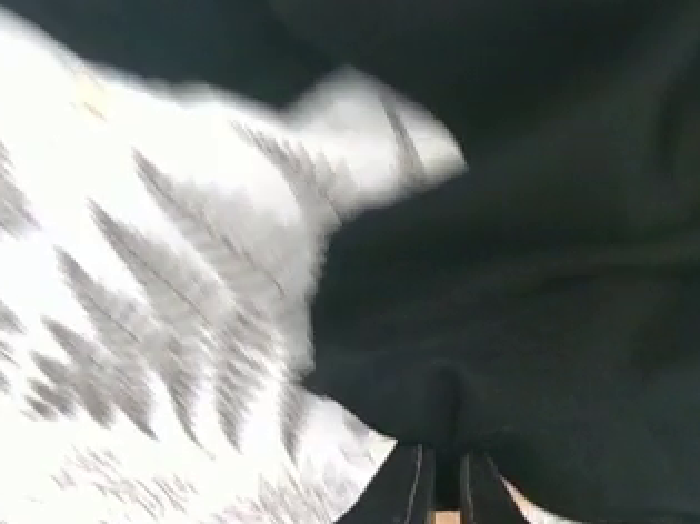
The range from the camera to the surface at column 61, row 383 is 27 cm.
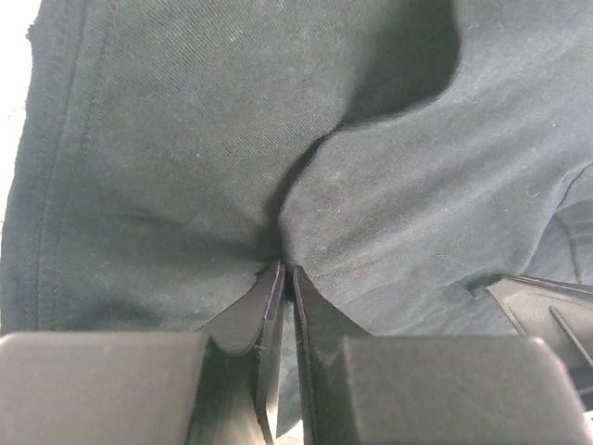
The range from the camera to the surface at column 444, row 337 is 3 cm.
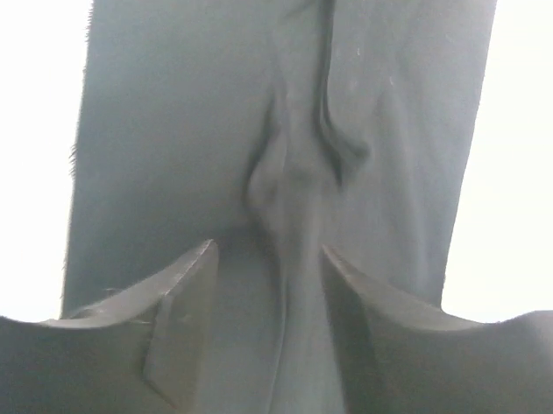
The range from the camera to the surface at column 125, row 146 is 16 cm.
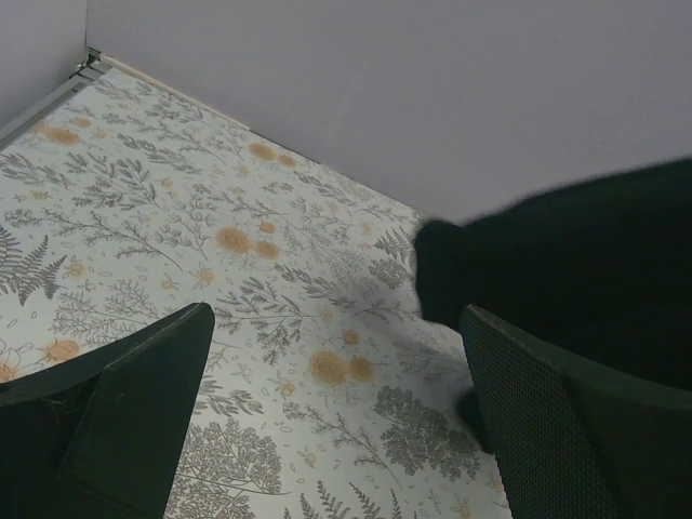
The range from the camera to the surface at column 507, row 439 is 11 cm.
